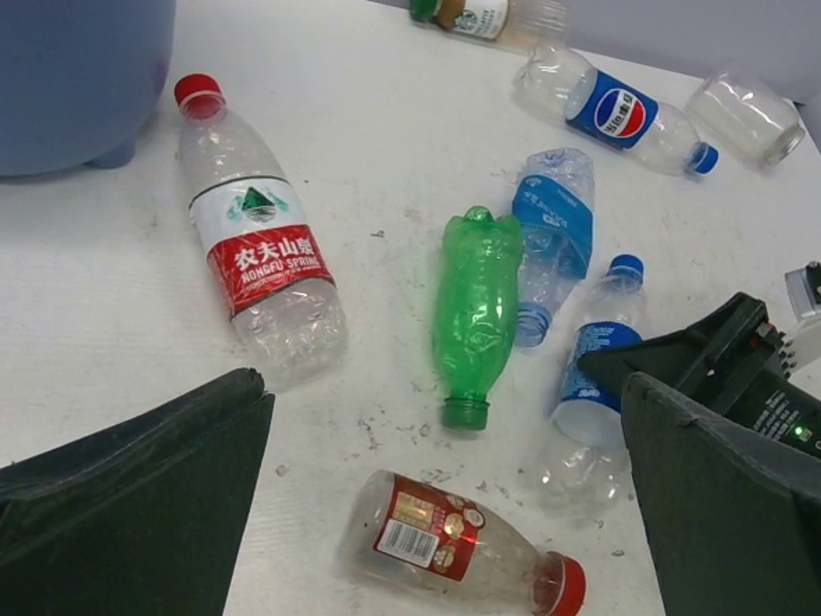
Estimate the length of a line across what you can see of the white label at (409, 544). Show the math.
True span ≈ 3.1 cm
Edge pixels: (383, 534), (433, 554)
Span in pixels = √((433 - 383)² + (554 - 534)²) = 54 px
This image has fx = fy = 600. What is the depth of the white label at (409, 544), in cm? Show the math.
Distance from the camera = focal length · true span / span in pixels = 600 · 3.1 / 54 = 34.4 cm
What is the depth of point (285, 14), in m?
0.546
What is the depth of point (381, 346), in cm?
43.5
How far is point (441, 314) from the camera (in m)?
0.430
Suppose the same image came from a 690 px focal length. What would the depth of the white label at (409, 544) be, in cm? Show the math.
Distance from the camera = focal length · true span / span in pixels = 690 · 3.1 / 54 = 39.6 cm
